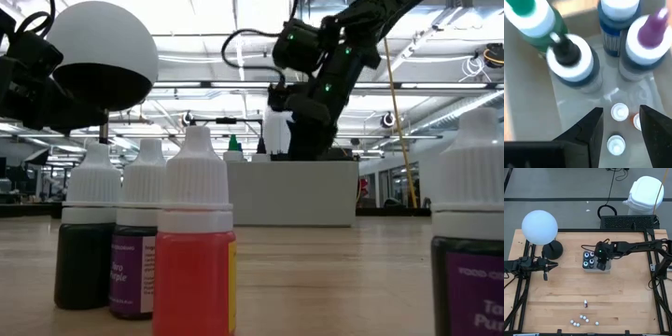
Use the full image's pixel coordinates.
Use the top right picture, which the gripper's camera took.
In the gripper's forward direction, the gap from the tips to the grey plastic tray at pixel (522, 112) measures one centimetre.
The left-right offset of the grey plastic tray at pixel (522, 112) with respect to the end effector is eight centimetres left.
